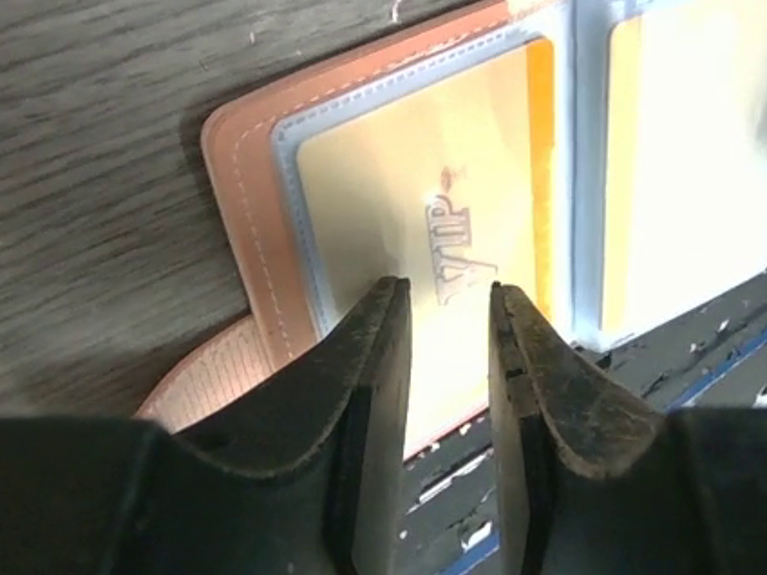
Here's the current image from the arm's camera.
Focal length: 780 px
Looking at the image, is the yellow card at x=704, y=55 situated on the gripper's left or right? From what I can see, right.
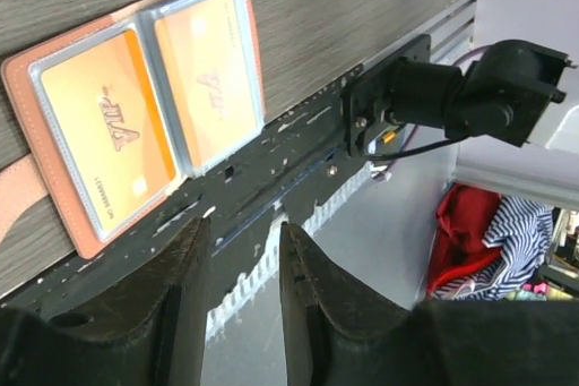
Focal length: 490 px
Looking at the image, is the tan-gold credit card at x=93, y=85 situated on the gripper's left or right? From what I can see, left.
